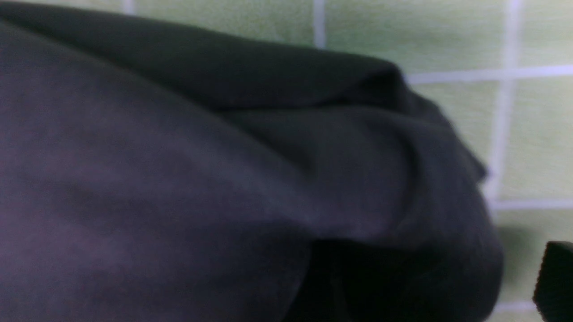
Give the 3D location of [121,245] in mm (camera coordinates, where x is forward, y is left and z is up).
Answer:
(122, 52, -23)

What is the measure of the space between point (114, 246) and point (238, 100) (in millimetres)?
59

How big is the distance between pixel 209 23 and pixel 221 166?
36 millimetres

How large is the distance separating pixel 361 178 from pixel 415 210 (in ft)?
0.06

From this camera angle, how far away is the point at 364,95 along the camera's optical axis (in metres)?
0.10

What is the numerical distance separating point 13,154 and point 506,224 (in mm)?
138

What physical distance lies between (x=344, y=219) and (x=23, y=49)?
0.09m

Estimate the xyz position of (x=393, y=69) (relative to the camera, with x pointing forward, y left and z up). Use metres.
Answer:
(0.099, -0.024, 0.024)

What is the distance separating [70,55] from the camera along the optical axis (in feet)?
0.33

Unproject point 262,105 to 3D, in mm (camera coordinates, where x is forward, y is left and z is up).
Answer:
(105, 8, 16)

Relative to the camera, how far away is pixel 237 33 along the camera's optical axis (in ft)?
0.33

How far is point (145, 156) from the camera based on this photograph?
0.11m

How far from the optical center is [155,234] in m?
0.12

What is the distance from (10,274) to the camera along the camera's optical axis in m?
0.12

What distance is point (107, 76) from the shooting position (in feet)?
0.33

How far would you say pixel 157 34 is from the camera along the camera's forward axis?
0.10 meters

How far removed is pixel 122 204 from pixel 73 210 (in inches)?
0.59

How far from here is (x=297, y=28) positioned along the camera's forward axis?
0.322ft
